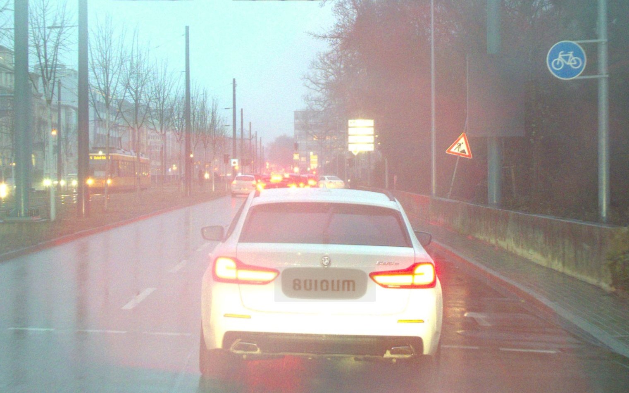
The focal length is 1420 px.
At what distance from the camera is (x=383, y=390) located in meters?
9.70

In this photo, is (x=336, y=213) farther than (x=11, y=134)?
No

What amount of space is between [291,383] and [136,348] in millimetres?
1079

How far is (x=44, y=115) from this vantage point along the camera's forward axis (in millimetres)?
32431

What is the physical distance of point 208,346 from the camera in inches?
382

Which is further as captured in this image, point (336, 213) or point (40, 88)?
point (40, 88)

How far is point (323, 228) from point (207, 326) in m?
1.04

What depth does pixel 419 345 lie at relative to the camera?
9.70 m

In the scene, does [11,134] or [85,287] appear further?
[11,134]

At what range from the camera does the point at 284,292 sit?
9.71 m

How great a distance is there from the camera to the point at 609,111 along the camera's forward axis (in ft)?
84.0

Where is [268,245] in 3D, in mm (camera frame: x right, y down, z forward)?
(-321, 334, 9728)

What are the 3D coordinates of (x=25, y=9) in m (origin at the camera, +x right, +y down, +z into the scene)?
(-6.60, -4.25, 32.24)

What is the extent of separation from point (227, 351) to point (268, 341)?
1.01 ft

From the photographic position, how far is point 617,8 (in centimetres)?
2174

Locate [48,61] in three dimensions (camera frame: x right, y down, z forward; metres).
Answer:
(-6.12, -3.08, 32.49)

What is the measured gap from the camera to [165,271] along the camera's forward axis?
9699mm

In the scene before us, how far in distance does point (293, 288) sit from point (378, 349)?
2.35 ft

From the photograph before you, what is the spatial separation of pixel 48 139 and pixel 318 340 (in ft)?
78.3

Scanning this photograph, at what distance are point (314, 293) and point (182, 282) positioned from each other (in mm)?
911

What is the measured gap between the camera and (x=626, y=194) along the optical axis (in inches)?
858
